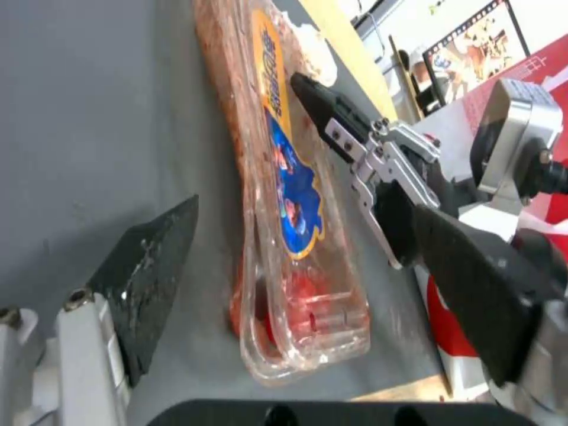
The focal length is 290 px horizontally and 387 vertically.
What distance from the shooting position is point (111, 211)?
0.12m

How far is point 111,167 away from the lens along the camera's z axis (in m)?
0.12

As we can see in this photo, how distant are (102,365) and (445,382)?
1.389ft

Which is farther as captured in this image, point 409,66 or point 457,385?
point 409,66

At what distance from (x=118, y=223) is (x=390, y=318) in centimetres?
27.3

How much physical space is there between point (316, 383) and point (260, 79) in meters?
0.14

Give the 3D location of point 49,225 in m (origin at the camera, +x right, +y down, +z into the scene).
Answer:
(-0.080, 0.003, 0.098)

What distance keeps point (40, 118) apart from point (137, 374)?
8.1 centimetres

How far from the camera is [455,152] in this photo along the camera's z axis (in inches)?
14.46

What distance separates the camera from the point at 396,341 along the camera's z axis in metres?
0.30

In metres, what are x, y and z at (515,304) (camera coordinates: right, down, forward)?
(0.062, 0.018, 0.075)

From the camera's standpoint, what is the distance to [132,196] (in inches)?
4.89

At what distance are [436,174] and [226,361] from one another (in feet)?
0.55

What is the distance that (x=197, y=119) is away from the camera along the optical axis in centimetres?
17.1

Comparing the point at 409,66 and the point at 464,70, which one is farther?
the point at 409,66

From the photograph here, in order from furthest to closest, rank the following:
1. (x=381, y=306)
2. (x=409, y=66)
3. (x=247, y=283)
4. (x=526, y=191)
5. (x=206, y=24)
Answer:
(x=409, y=66) → (x=381, y=306) → (x=206, y=24) → (x=526, y=191) → (x=247, y=283)

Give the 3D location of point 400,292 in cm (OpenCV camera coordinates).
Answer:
(14.6, 7.4, 35.7)

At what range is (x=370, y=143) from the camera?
0.637ft

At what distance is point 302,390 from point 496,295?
11.7cm

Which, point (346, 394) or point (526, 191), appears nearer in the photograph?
point (526, 191)

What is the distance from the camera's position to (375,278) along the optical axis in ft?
1.00

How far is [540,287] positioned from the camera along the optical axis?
0.08 m

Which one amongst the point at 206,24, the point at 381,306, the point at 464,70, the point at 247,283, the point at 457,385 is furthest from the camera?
the point at 464,70
